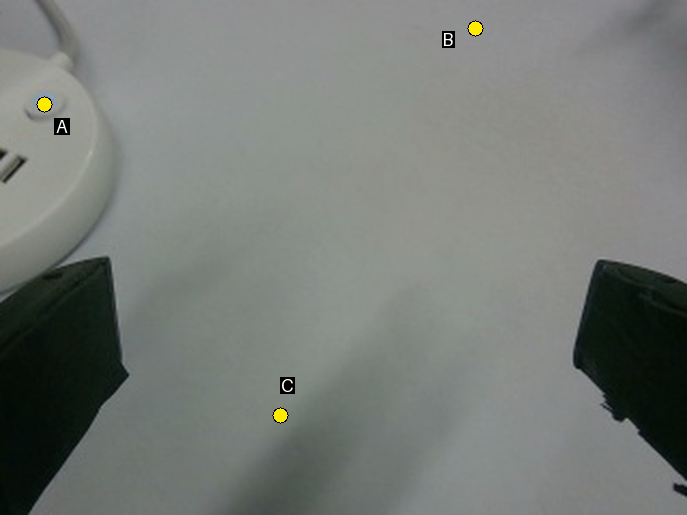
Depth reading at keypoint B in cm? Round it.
31 centimeters
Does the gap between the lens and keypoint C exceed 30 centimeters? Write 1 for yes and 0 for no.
0
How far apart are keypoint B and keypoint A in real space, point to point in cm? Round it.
26 centimeters
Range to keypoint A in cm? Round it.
18 centimeters
